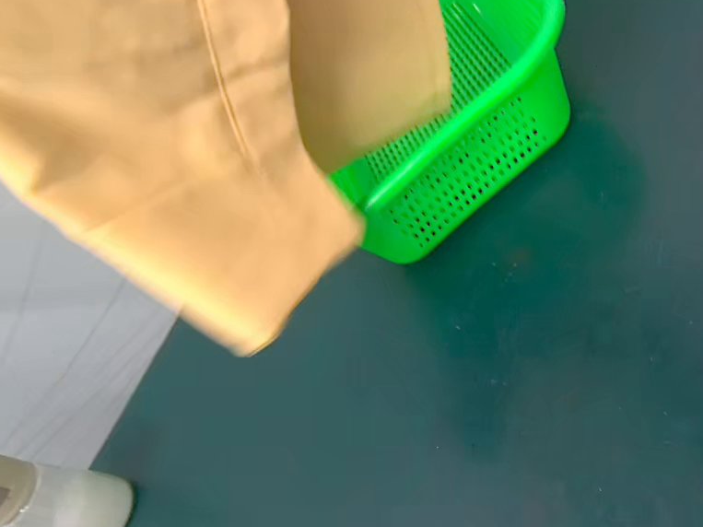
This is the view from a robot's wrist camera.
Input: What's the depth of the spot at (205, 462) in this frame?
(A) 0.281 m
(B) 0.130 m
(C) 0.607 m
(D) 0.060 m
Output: (C) 0.607 m
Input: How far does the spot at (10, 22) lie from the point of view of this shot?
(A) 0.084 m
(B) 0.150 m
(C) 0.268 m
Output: (C) 0.268 m
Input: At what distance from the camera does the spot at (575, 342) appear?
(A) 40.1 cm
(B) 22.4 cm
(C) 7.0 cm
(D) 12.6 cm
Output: (A) 40.1 cm
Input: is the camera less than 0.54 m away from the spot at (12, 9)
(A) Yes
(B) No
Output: (A) Yes
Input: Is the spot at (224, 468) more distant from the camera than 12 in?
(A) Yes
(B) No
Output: (A) Yes
